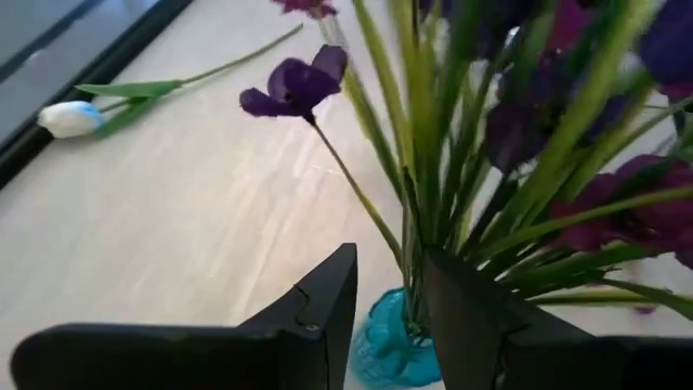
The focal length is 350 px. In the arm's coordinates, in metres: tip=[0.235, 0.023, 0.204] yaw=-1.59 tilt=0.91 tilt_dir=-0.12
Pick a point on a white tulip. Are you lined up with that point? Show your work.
White tulip: at (70, 118)
Where the gripper would land, going straight down: (328, 356)
Gap right in the image ≈ -0.260 m
Gap up in the image ≈ 0.199 m
Image right, in the arm's axes = (cos(yaw), sin(yaw)) = (cos(-1.59), sin(-1.59)) = (-0.019, -1.000)
Image up, in the arm's axes = (-sin(yaw), cos(yaw)) = (1.000, -0.019)
Move = gap right · image right + gap up · image up = -0.260 · (-0.019, -1.000) + 0.199 · (1.000, -0.019) = (0.204, 0.256) m
Target = tip + move = (0.235, 0.023) + (0.204, 0.256) = (0.439, 0.279) m
Length of the move = √(0.204² + 0.256²) = 0.327 m
Lined up (within 0.02 m)? 0.327 ≥ 0.02, so no
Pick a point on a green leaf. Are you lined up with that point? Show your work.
Green leaf: at (157, 88)
Where the gripper would land, going straight down: (328, 356)
Gap right in the image ≈ -0.201 m
Gap up in the image ≈ 0.263 m
Image right, in the arm's axes = (cos(yaw), sin(yaw)) = (cos(-1.59), sin(-1.59)) = (-0.019, -1.000)
Image up, in the arm's axes = (-sin(yaw), cos(yaw)) = (1.000, -0.019)
Move = gap right · image right + gap up · image up = -0.201 · (-0.019, -1.000) + 0.263 · (1.000, -0.019) = (0.267, 0.196) m
Target = tip + move = (0.235, 0.023) + (0.267, 0.196) = (0.502, 0.219) m
Length of the move = √(0.267² + 0.196²) = 0.331 m
Lined up (within 0.02 m)? 0.331 ≥ 0.02, so no
